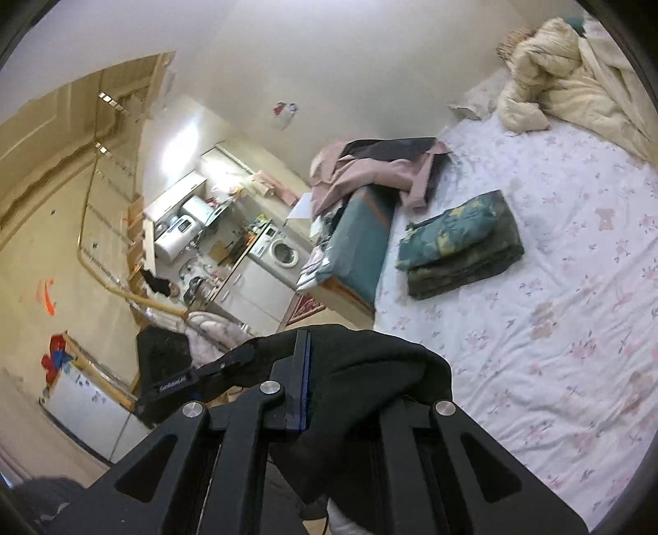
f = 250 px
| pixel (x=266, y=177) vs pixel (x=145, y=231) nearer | pixel (x=145, y=231) |
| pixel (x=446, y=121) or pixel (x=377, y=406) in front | pixel (x=377, y=406) |
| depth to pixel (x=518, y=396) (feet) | 0.9 |
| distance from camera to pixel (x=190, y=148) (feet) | 8.2 |
